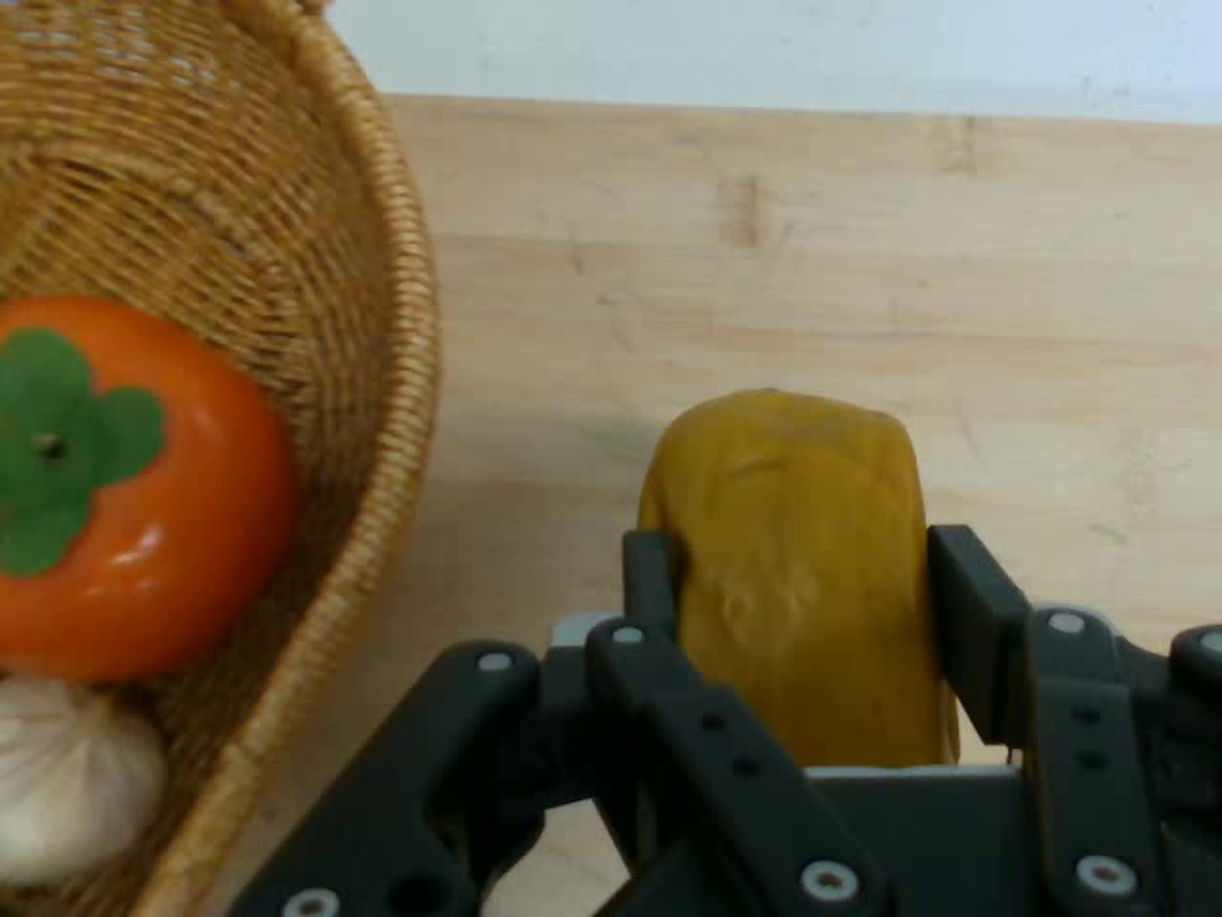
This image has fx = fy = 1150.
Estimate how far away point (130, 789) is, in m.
0.261
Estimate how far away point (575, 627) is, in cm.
16.2
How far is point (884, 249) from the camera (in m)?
0.339
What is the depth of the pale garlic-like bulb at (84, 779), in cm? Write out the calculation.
Real span ≈ 4.2 cm
Edge pixels: (84, 686), (84, 879)
Apparent span = 879 - 686 = 193 px
Distance from the camera = focal length · real span / apparent span = 1150 · 4.2 / 193 = 25.0 cm
